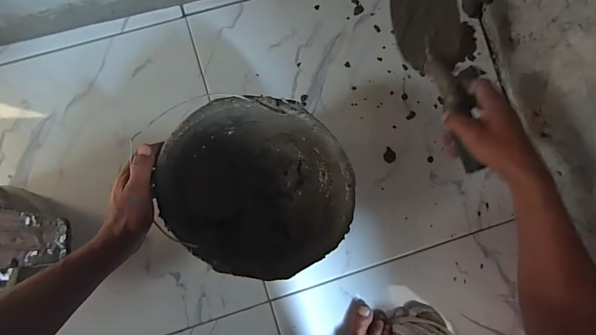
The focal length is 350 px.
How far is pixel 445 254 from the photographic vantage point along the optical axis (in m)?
0.617

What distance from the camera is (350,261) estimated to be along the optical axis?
1.978 ft

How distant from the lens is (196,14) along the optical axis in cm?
60.2

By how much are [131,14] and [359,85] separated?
0.403 meters

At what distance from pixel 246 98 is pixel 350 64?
254mm

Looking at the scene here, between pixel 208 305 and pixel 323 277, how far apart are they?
195mm

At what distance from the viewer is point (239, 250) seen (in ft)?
1.488

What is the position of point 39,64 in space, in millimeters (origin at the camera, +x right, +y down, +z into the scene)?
(-426, -171, 584)

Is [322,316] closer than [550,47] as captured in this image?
No

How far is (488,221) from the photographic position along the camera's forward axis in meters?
0.612

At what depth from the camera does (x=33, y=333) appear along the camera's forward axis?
338 millimetres

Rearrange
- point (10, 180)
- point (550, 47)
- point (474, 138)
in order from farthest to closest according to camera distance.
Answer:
point (10, 180), point (550, 47), point (474, 138)

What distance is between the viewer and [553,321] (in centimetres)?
34.0

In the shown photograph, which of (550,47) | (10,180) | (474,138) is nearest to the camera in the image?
(474,138)

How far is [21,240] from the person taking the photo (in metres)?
0.425

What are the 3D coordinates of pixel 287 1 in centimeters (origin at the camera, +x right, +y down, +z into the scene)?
(-1.8, -29.1, 60.5)

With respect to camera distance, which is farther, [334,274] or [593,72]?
[334,274]

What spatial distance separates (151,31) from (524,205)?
1.993ft

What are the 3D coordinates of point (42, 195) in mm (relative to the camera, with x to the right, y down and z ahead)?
(-417, 45, 587)

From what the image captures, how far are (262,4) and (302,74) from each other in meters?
0.142

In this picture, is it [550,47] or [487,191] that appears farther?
[487,191]

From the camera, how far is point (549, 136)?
1.677 feet

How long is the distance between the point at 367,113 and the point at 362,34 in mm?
142
